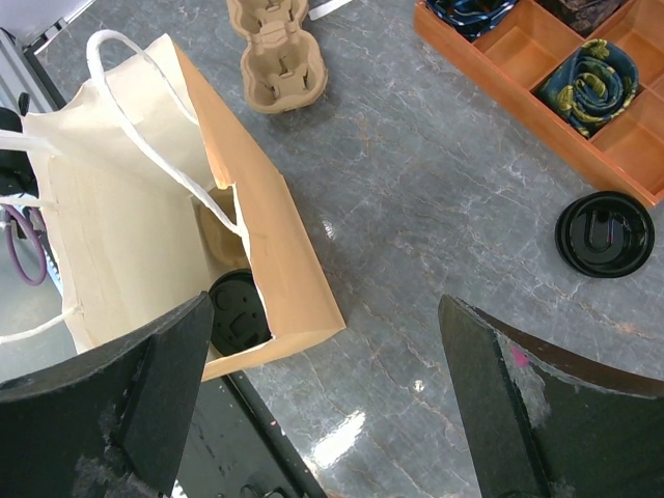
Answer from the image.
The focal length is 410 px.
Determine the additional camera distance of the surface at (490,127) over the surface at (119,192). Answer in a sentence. Depth-wise, the surface at (490,127) exceeds the surface at (119,192) by 14.4 cm.
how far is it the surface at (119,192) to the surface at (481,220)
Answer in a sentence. The distance separating the surface at (119,192) and the surface at (481,220) is roughly 38.0 cm.
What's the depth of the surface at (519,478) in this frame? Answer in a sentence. Judging by eye, the surface at (519,478) is 9.0 cm from the camera.
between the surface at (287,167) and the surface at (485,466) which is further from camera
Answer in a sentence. As for the surface at (287,167) and the surface at (485,466), the farther away is the surface at (287,167).
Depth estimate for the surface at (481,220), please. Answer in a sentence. From the viewpoint of this photo, the surface at (481,220) is 47.3 cm away.
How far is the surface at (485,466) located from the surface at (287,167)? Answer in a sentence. The surface at (485,466) and the surface at (287,167) are 46.1 cm apart.
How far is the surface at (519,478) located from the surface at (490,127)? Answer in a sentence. The 3D distance between the surface at (519,478) and the surface at (490,127) comes to 47.3 cm.
